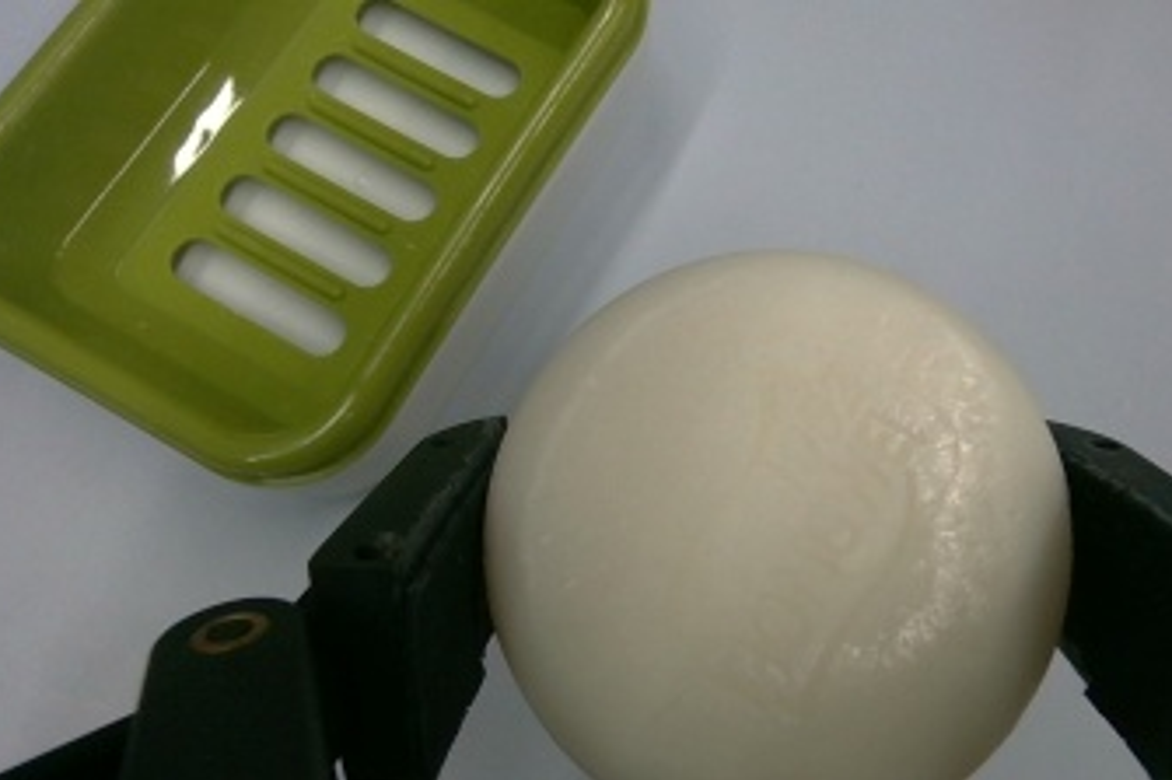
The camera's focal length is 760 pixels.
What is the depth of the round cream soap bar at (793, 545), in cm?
7.9
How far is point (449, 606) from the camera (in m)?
0.073
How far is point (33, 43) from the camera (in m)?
0.184
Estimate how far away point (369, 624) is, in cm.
6.6
